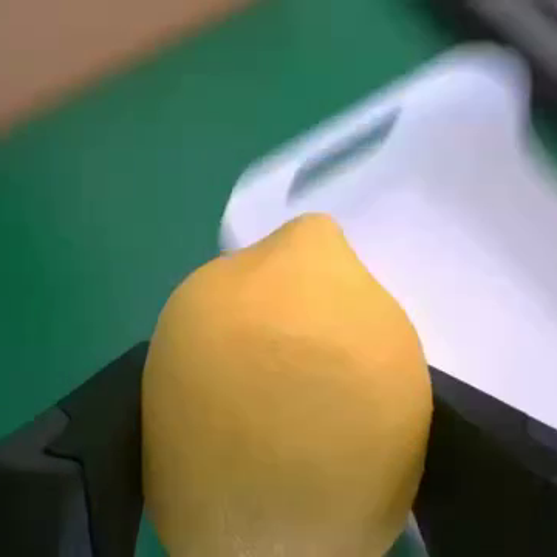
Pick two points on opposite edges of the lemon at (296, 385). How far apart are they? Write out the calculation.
Physical size ≈ 4.7 cm
Opposite edges: (141, 385), (430, 385)
Size in pixels = 430 - 141 = 289 px
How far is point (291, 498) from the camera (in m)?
0.070
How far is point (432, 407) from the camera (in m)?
0.082
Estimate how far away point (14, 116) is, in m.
0.294
